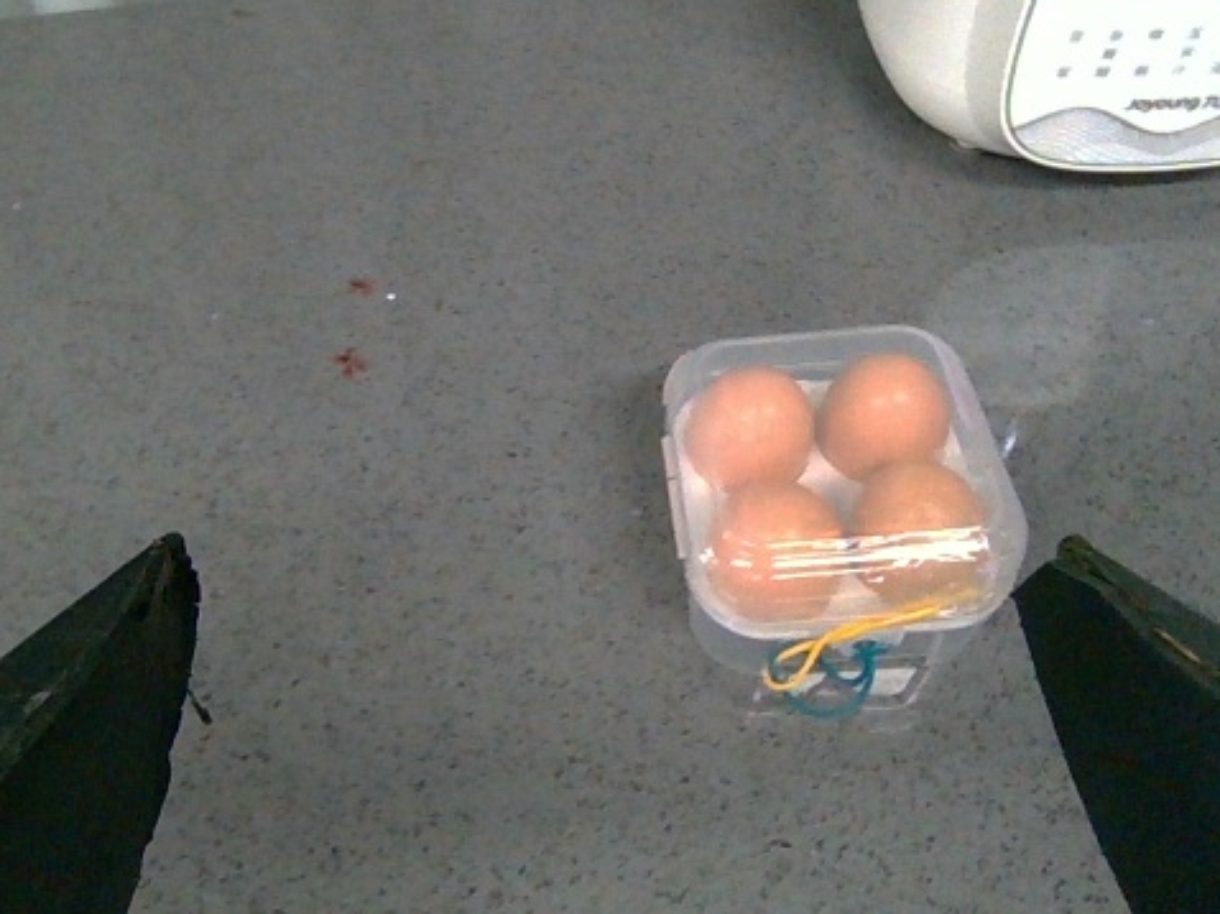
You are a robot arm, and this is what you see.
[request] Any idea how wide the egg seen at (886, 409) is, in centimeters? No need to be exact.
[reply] roughly 4 cm
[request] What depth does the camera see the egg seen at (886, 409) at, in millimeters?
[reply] roughly 328 mm
